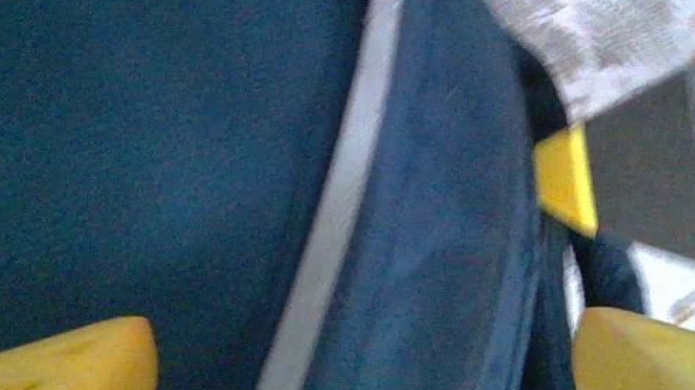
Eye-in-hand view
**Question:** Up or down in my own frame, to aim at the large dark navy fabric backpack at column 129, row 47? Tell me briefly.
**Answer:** Move up in the image.

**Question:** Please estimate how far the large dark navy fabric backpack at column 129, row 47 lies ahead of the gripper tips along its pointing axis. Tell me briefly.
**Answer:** Around 3.2 inches forward.

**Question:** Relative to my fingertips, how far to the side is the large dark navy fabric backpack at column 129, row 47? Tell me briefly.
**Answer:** Something like 2.6 inches left.

